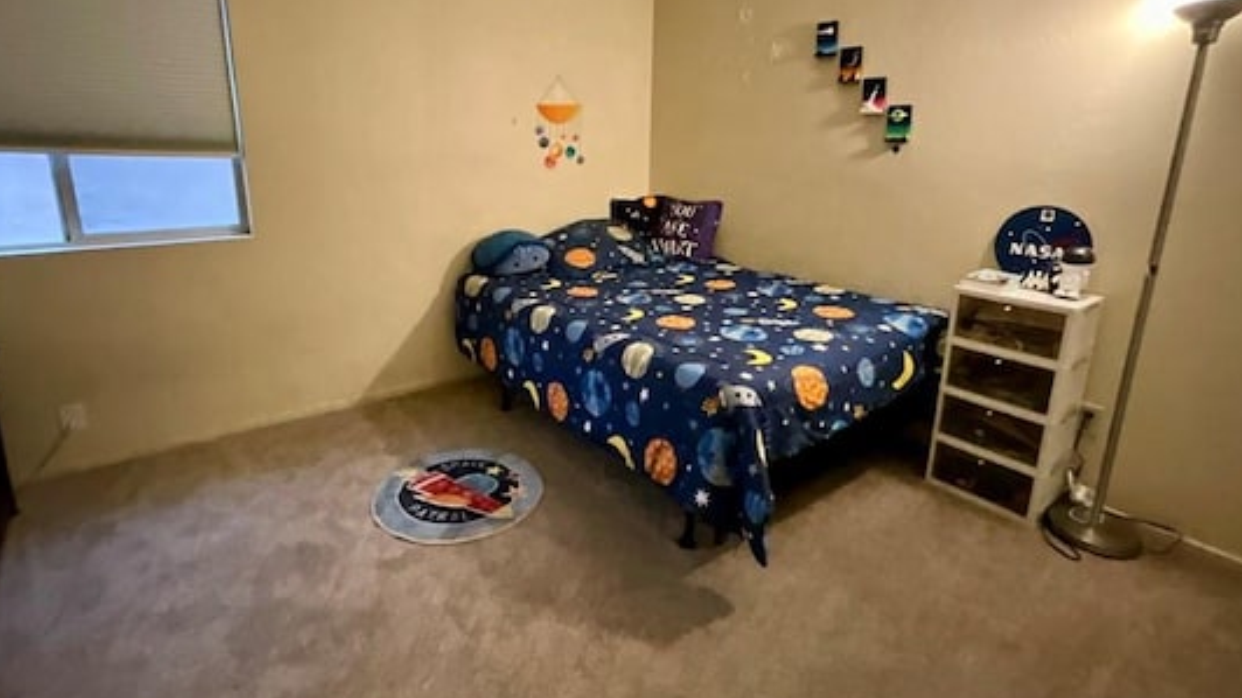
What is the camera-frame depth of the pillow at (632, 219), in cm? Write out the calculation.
Edges: (609, 214), (660, 214)
Actual size across the view ≈ 28.6 cm
Size in the image = 660 - 609 = 51 px
Focal length ≈ 630 px
Depth = focal length × actual size / size in the image = 630 × 28.6 / 51 = 353.3 cm
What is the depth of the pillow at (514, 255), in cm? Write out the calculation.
Edges: (470, 252), (550, 252)
Actual size across the view ≈ 39.3 cm
Size in the image = 550 - 470 = 80 px
Depth = focal length × actual size / size in the image = 630 × 39.3 / 80 = 309.5 cm
